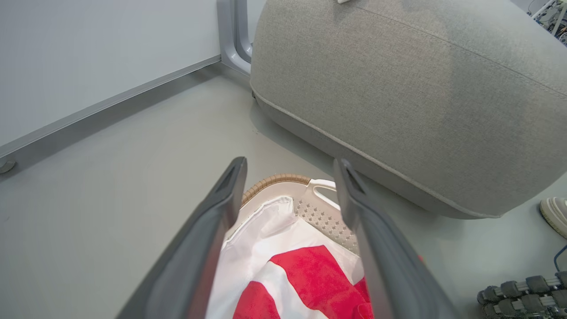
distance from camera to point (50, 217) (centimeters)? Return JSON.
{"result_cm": 32}
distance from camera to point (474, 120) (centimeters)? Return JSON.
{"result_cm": 27}
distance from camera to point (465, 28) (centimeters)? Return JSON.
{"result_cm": 26}
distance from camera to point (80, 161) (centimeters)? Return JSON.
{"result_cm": 40}
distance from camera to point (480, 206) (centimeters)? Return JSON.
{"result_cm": 31}
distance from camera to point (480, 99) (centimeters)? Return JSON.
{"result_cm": 26}
